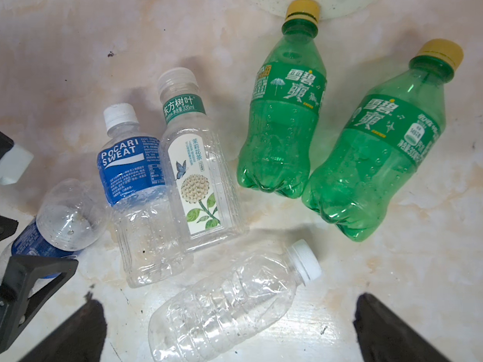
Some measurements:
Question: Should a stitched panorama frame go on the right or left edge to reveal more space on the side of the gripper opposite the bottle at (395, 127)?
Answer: left

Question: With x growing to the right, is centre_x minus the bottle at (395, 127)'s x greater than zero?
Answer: no

